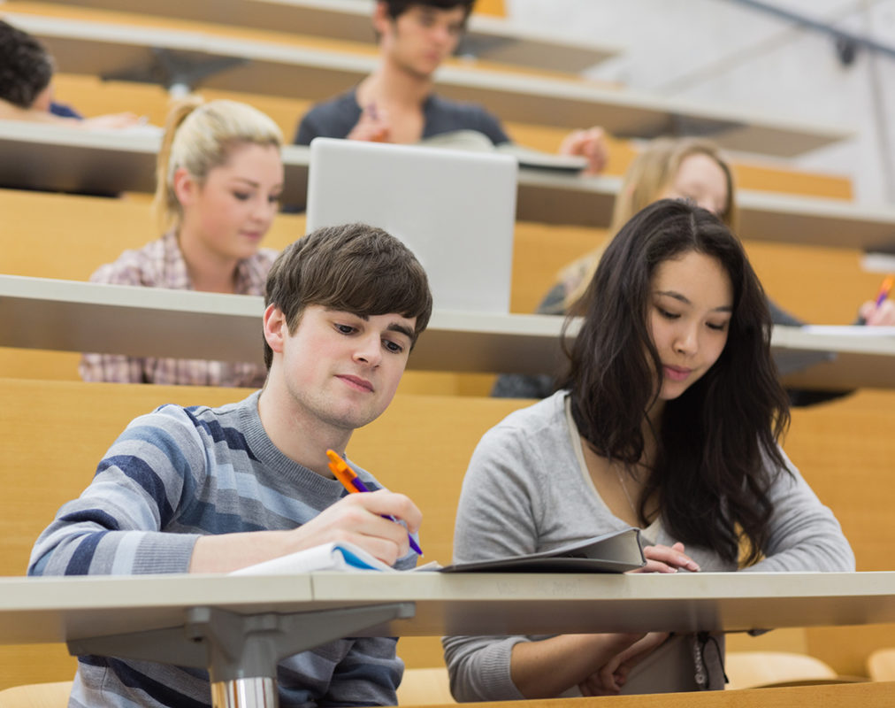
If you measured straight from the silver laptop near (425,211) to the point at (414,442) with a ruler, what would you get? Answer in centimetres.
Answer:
40 cm.
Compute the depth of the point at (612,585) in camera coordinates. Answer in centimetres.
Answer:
182 cm.
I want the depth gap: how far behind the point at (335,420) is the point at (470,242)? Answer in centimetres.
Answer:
76 cm.
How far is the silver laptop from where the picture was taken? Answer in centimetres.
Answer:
291 cm.
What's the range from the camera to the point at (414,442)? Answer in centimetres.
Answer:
289 cm.
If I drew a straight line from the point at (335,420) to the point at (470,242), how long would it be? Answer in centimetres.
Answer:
83 cm.
